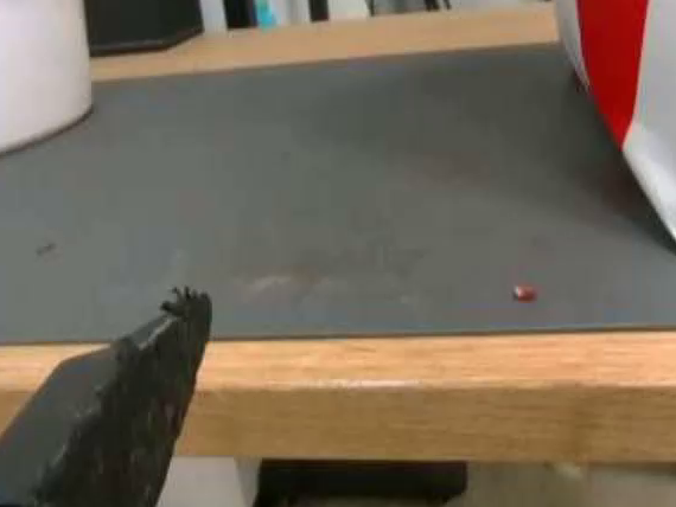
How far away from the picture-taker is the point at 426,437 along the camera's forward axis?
19.5 centimetres

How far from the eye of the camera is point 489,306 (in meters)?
0.208

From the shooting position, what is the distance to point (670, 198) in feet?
0.702

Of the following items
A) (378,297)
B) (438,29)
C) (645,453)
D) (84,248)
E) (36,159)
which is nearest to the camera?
(645,453)

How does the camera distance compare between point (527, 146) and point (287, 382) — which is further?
point (527, 146)

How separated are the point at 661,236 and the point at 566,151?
9.2 cm

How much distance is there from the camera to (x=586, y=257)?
222 mm

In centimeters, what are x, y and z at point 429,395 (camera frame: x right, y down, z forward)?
(3.1, 3.5, 19.0)

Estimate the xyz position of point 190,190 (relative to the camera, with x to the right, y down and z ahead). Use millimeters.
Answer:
(-81, -26, 339)

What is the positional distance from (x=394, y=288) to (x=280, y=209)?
94 millimetres

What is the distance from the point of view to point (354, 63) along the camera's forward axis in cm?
55.3

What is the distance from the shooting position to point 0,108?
0.422m

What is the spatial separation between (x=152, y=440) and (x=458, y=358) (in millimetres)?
117

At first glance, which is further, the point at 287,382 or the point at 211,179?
the point at 211,179

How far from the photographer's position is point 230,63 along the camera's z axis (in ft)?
2.089

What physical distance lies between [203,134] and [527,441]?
30.2cm

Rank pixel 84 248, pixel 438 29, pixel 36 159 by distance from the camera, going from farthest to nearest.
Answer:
1. pixel 438 29
2. pixel 36 159
3. pixel 84 248

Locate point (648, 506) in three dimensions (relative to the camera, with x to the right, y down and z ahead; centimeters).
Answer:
(62.7, 38.3, 107.7)

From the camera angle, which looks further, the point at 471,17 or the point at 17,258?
the point at 471,17

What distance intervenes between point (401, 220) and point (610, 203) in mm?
97

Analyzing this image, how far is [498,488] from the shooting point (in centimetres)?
117.7

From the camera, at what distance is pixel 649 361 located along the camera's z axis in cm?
17.8

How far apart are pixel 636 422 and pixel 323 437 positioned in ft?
0.349
